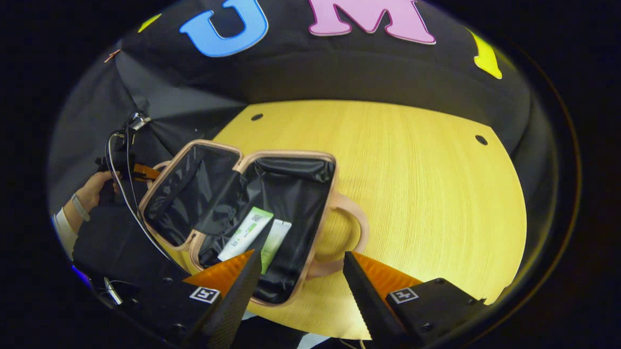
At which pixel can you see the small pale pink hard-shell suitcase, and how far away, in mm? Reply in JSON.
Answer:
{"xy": [330, 199], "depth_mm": 283}

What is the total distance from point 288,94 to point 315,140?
307 mm

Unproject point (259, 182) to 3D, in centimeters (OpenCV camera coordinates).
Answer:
(-12.6, 2.2, 40.8)

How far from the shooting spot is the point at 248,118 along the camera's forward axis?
687 millimetres

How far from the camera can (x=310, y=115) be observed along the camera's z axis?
1.948 ft

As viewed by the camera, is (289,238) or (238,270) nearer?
(238,270)

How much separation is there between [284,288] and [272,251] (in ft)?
0.288

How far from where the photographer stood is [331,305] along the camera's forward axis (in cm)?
22.1

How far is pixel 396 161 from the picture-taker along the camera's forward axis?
400mm

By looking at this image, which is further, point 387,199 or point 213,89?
point 213,89

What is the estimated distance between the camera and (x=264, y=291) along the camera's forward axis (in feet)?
0.748

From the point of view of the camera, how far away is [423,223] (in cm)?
29.1

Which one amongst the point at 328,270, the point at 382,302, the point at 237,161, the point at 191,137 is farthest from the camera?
the point at 191,137

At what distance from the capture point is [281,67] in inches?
19.21

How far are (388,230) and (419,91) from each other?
0.528 metres

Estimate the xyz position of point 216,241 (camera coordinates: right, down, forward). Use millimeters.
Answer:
(-196, 159, 294)

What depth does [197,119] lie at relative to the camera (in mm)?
665

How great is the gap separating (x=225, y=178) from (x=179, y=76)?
0.686 metres

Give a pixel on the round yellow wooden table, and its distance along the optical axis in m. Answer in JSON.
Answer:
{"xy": [410, 188], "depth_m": 0.346}
